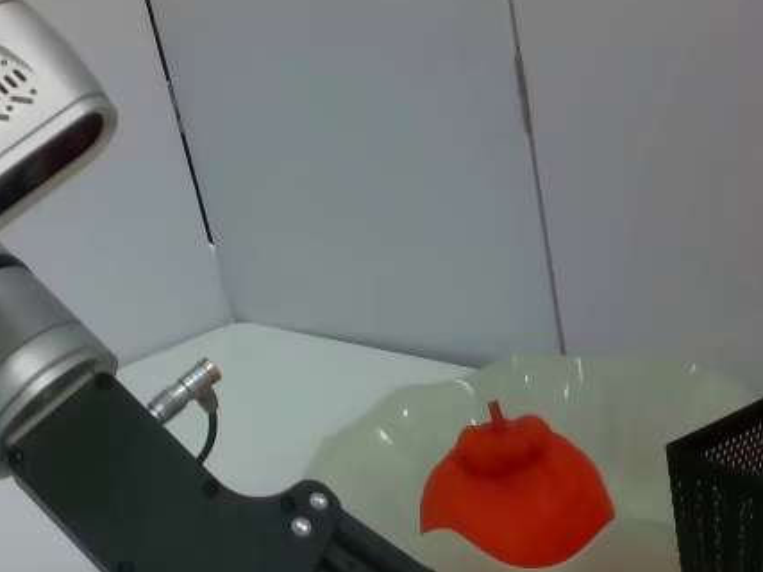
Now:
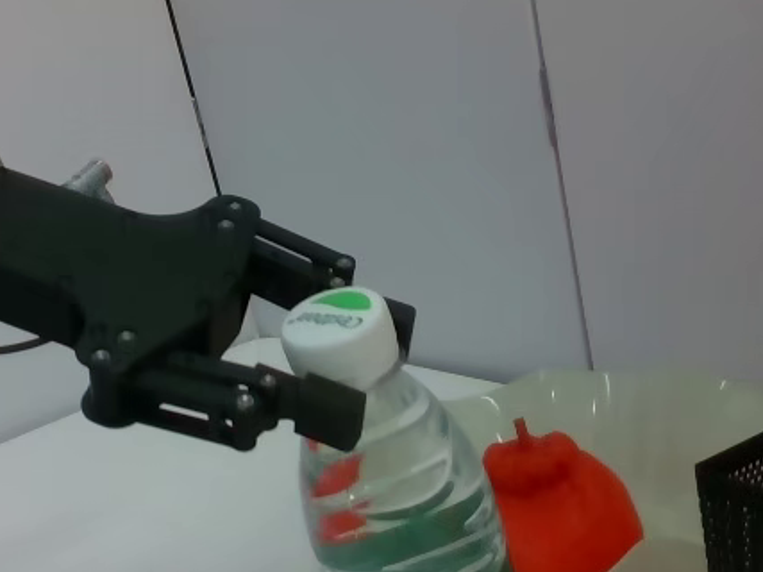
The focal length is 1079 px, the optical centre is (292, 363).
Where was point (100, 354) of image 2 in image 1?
moved
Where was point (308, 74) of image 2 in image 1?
[283, 58]
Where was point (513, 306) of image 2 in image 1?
[487, 291]
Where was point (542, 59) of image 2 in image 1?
[517, 45]
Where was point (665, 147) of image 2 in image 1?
[638, 133]
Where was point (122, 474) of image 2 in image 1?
hidden
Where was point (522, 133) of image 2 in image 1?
[497, 118]
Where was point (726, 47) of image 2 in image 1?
[698, 34]
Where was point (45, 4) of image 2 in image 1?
out of view
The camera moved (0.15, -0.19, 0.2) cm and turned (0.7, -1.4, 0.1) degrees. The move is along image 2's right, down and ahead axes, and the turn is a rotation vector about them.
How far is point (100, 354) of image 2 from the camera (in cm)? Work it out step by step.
Match in image 1: it moved, so can't triangulate
Depth ≈ 31.3 cm
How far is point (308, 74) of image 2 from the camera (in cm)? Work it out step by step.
Match in image 1: (283, 58)
Lens distortion: small
Corrected for the turn = (283, 58) rotated by (-0.7, 1.4, -0.1) degrees = (309, 72)
Parallax in y = 72 - 74 = -2 px, too small to triangulate
Depth ≈ 82.7 cm
